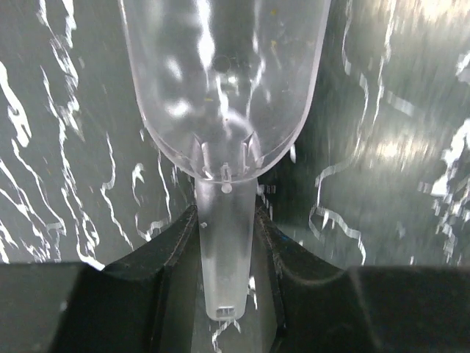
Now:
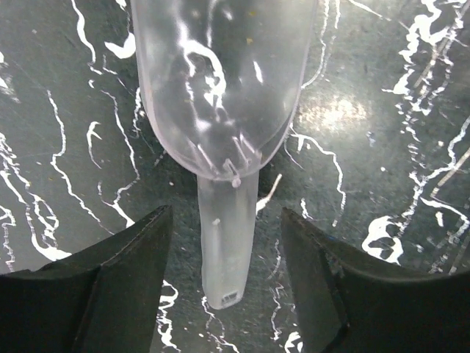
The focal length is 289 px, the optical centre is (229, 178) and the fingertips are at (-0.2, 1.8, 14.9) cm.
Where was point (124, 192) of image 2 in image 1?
[156, 225]
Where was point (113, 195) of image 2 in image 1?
[147, 226]
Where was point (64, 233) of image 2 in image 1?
[103, 250]
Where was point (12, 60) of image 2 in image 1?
[85, 109]
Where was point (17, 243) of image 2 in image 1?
[64, 248]
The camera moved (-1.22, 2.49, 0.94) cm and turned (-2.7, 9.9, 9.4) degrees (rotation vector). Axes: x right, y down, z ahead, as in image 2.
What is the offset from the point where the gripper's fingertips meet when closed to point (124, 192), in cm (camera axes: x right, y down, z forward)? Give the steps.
Same point in image 1: (156, 225)
Lens distortion: small
With the camera's turn undone = (156, 225) rotated by (2.7, -9.9, -9.4) degrees = (109, 230)
Parallax in y = 230 - 192 = 38 px
Pixels from centre = 230 - 178 = 52 px
Depth = (focal length * move down - pixels from centre * move ahead) / parallax = (289 * 2.49 - 52 * 0.94) / 38 = (719.61 - 48.88) / 38 = 670.73 / 38 = 17.7 cm
Right of the camera = (x - centre x) * depth / focal length = (124 - 229) * 17.7 / 289 = -6.4 cm
Down from the camera = (y - centre y) * depth / focal length = (192 - 178) * 17.7 / 289 = 0.9 cm
From the fingertips = (right, down, depth) - fingertips = (-6.4, 0.9, 17.7) - (-0.2, 1.8, 14.9) = (-6.2, -0.9, 2.8) cm
If I closed now, would that point be between the fingertips? no
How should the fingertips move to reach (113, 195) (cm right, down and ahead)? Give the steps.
Same point in image 1: (147, 226)
Lens distortion: small
With the camera's turn undone = (147, 226) rotated by (2.7, -9.9, -9.4) degrees = (99, 232)
Parallax in y = 232 - 195 = 37 px
Pixels from centre = 232 - 178 = 54 px
Depth = (focal length * move down - pixels from centre * move ahead) / parallax = (289 * 2.49 - 54 * 0.94) / 37 = (719.61 - 50.76) / 37 = 668.85 / 37 = 18.1 cm
Right of the camera = (x - centre x) * depth / focal length = (113 - 229) * 18.1 / 289 = -7.3 cm
Down from the camera = (y - centre y) * depth / focal length = (195 - 178) * 18.1 / 289 = 1.1 cm
From the fingertips = (right, down, depth) - fingertips = (-7.3, 1.1, 18.1) - (-0.2, 1.8, 14.9) = (-7.1, -0.7, 3.2) cm
If I closed now, would that point be between the fingertips? no
